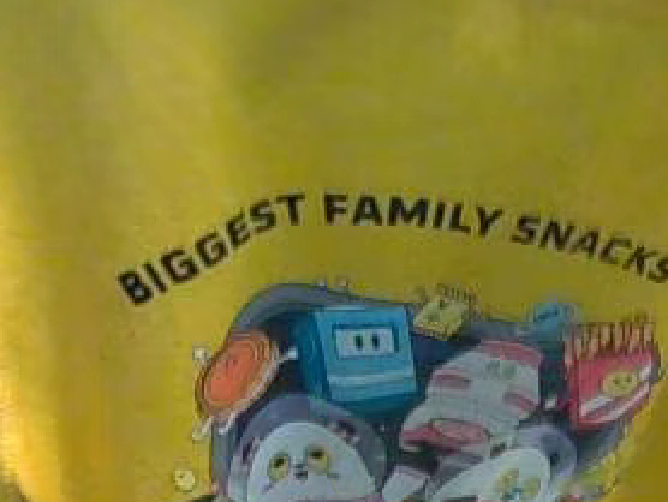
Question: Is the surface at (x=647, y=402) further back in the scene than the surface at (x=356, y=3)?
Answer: yep

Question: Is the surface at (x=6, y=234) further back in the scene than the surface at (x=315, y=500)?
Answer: nope

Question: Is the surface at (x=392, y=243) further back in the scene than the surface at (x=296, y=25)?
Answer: yep

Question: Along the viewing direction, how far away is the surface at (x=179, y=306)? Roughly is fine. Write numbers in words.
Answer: thirty-three centimetres

